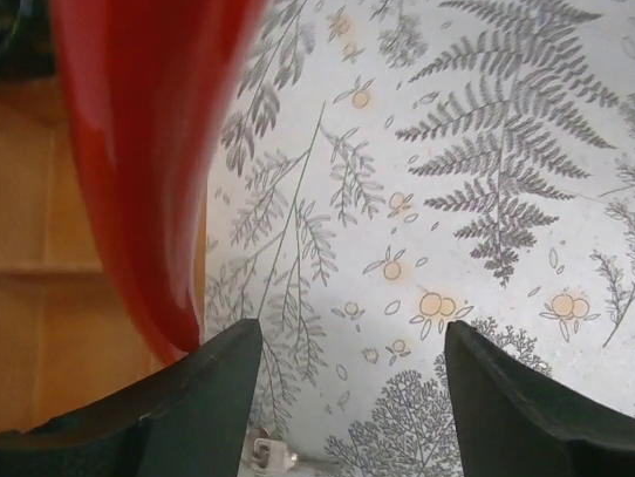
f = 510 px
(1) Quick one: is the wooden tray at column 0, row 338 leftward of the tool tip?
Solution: yes
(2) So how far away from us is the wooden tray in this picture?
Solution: Roughly 9.1 in.
